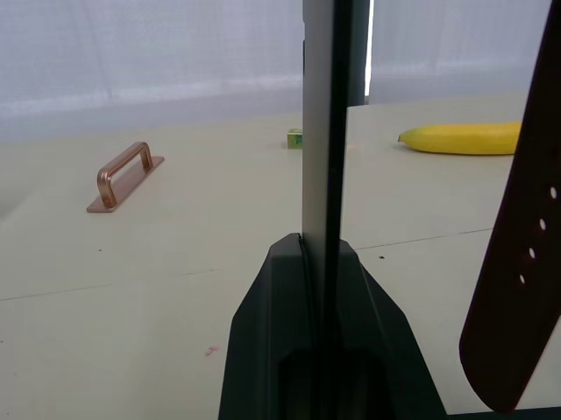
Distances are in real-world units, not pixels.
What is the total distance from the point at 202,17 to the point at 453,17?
51.5 cm

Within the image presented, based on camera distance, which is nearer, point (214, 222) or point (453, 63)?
point (214, 222)

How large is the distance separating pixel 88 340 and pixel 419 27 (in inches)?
31.37

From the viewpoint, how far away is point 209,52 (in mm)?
676

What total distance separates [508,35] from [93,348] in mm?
940

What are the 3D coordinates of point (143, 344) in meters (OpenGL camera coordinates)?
(-0.075, -0.075, -0.193)

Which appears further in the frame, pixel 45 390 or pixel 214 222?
pixel 214 222

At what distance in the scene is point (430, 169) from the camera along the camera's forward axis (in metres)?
0.369

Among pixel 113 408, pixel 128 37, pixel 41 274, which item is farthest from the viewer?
pixel 128 37

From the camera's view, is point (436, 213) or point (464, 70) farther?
point (464, 70)

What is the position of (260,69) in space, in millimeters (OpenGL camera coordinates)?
(-33, 293, -708)

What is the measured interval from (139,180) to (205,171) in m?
0.074

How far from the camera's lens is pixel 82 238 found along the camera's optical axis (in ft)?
0.964

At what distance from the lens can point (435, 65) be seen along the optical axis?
2.449ft

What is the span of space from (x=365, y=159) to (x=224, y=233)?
20.3cm

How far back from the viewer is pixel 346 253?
7.8 cm

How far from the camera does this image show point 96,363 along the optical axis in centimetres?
18.3

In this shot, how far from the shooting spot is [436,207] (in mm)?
300

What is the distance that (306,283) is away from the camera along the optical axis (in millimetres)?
72

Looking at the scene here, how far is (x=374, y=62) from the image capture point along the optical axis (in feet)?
2.387

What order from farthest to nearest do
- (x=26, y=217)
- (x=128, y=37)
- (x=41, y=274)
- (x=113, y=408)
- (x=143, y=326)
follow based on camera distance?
(x=128, y=37), (x=26, y=217), (x=41, y=274), (x=143, y=326), (x=113, y=408)

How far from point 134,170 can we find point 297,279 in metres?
0.385

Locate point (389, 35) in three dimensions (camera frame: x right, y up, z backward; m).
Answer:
(0.236, 0.366, -0.706)
